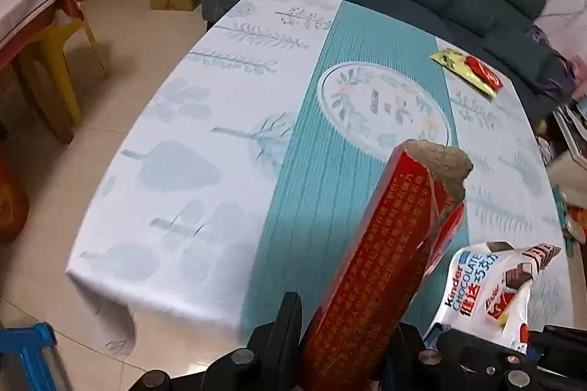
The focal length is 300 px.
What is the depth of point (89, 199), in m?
0.81
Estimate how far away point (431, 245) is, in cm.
7.5
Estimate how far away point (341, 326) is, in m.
0.08
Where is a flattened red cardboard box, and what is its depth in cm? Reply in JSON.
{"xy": [380, 267], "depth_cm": 7.7}
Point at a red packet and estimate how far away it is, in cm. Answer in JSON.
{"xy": [486, 73], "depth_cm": 49.9}
